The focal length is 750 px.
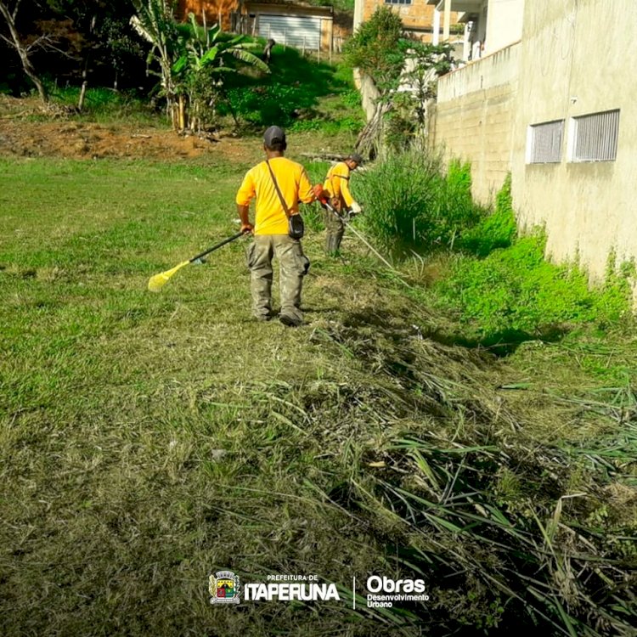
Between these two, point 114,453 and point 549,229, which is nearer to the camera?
point 114,453

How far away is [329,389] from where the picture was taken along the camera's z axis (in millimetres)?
5352

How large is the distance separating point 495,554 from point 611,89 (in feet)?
23.0

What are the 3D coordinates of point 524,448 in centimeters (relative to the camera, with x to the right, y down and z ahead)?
(147, 92, 536)

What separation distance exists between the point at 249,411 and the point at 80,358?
1675mm

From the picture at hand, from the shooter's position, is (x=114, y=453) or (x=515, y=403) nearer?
(x=114, y=453)

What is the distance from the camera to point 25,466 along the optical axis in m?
4.29

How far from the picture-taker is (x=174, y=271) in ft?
23.8

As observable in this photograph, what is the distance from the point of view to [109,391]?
206 inches

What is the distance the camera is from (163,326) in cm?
683

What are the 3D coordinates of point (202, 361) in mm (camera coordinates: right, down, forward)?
(-906, 335, 5871)

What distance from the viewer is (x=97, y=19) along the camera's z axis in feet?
85.9

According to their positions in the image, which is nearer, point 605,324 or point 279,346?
point 279,346

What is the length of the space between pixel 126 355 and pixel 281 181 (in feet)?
6.71

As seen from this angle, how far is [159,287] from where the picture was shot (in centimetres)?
770

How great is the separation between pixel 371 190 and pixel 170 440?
7799 millimetres

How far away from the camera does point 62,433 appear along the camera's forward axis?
4656mm

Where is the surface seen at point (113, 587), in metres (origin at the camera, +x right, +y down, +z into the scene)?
(-0.92, 1.21, 3.37)

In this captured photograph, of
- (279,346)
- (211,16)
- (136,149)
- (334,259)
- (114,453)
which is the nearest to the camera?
(114,453)

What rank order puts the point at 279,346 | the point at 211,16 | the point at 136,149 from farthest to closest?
the point at 211,16, the point at 136,149, the point at 279,346

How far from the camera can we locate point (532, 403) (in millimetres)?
6543

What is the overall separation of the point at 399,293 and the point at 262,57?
2530cm

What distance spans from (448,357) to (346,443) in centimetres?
287
